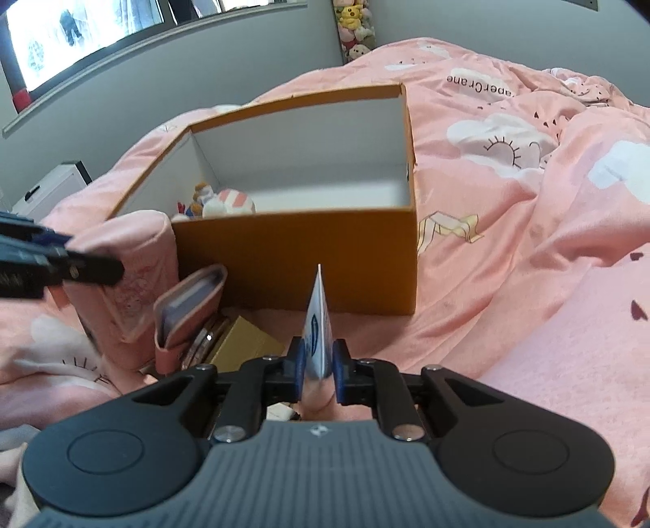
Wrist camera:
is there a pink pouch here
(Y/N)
Y

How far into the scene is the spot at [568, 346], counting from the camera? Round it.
10 centimetres

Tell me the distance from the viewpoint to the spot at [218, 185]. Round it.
45 centimetres

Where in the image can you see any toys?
[219, 203]

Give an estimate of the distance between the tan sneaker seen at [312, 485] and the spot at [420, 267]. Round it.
not in the image

